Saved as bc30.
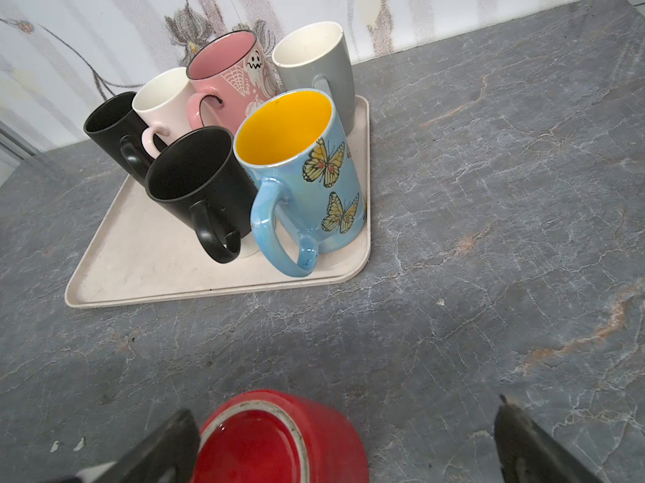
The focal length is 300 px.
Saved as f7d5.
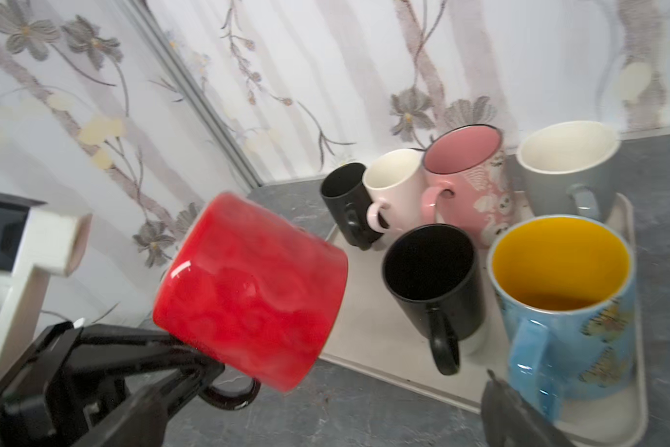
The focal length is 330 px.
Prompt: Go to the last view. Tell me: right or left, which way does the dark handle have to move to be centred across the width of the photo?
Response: left

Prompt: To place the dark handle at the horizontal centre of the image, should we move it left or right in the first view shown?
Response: right

